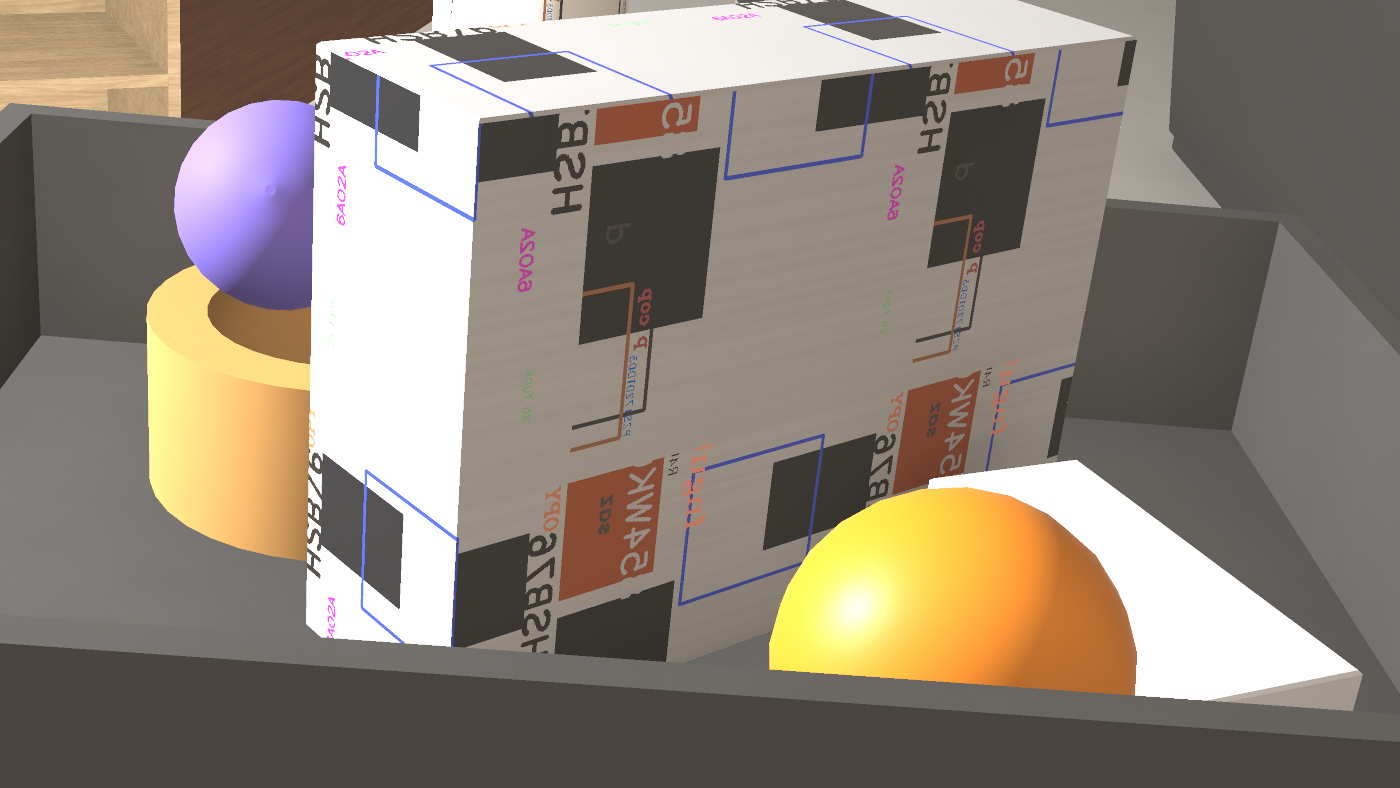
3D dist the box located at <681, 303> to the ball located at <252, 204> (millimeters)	137
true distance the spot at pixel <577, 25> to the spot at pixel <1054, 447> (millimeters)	186
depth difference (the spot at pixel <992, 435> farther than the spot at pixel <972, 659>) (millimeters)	146
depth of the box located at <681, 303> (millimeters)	424
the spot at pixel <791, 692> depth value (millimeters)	331
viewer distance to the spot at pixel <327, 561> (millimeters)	455
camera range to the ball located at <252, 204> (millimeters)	500
